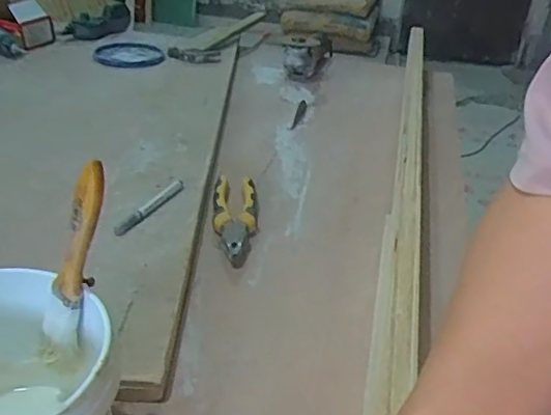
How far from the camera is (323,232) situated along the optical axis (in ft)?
2.472

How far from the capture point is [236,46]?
1305 millimetres

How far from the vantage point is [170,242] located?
0.656 m

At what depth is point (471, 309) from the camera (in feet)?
1.042

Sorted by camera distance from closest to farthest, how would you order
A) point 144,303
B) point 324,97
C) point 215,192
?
point 144,303 < point 215,192 < point 324,97

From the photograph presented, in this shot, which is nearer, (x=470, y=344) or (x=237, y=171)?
(x=470, y=344)

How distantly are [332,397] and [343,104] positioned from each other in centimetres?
75.0

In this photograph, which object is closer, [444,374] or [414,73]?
[444,374]

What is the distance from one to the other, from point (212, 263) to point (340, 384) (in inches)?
8.16

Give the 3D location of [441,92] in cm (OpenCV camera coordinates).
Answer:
(36.9, -25.4, 128.9)

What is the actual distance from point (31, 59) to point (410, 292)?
0.913 metres

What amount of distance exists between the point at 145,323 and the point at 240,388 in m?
0.107

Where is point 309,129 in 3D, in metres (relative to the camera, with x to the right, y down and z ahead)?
(0.059, -0.138, 1.024)

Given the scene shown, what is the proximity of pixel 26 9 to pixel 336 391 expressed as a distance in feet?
3.295

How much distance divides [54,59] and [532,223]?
1057mm

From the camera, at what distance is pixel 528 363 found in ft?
0.995

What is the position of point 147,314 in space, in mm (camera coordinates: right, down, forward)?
(-122, 102, 554)

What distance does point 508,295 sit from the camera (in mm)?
311

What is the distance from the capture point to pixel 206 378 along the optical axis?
0.527 m

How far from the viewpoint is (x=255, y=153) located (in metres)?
0.963

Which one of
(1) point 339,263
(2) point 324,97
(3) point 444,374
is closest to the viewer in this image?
(3) point 444,374

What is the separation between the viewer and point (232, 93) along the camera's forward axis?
3.576 feet

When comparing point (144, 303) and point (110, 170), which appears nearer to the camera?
point (144, 303)
